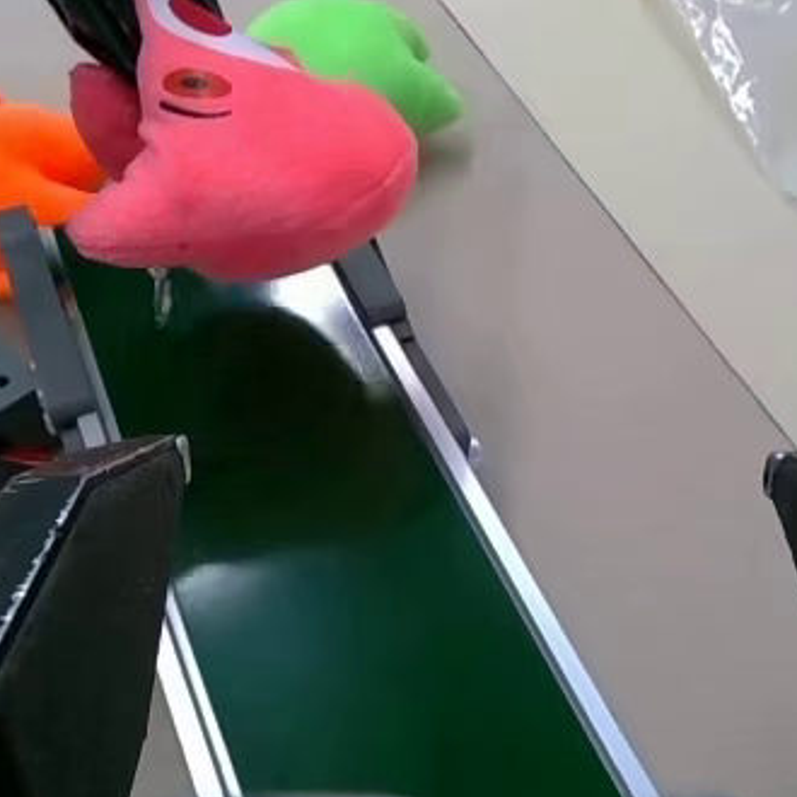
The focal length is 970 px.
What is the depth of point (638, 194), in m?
0.403
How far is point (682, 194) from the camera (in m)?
0.403
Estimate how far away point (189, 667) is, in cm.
22.0
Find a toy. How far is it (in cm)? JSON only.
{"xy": [245, 146], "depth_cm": 21.9}
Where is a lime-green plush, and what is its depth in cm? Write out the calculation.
Pixel: (356, 49)
Opposite edges: (289, 0), (461, 107)
Span in pixels = sqrt((461 - 289)**2 + (107 - 0)**2) = 203 px
Actual span ~ 8.6 cm
Depth = focal length * actual span / span in pixels = 970 * 8.6 / 203 = 41.1 cm
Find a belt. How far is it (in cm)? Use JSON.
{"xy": [356, 641], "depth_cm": 22.3}
